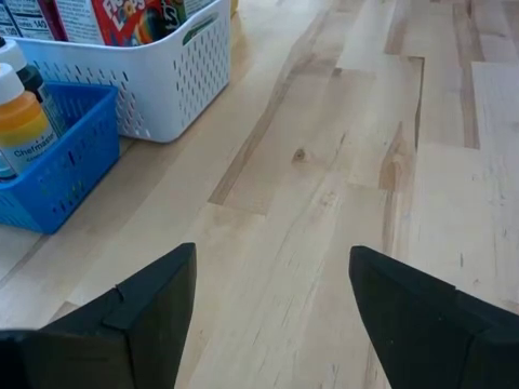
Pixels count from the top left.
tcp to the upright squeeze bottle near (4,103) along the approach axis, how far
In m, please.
approx. 0.108 meters
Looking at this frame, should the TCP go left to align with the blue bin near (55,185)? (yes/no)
yes
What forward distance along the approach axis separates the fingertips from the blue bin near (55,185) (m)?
approx. 0.111 meters
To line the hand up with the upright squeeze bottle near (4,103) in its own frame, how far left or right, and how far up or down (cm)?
14.6 centimeters left and 3.9 centimeters up
